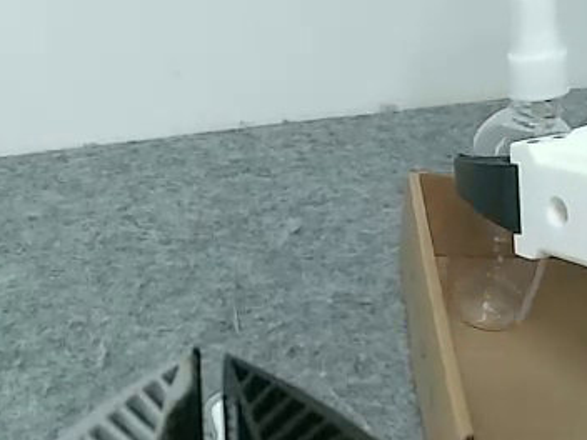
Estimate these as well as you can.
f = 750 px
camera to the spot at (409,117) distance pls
Close to 512 mm.
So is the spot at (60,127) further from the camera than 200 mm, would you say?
Yes.
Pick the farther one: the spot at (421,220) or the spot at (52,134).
I'd go with the spot at (52,134).
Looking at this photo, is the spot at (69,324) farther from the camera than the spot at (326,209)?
No.
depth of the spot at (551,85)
Estimated at 295 mm.
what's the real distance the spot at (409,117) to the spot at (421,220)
Approximately 195 mm.
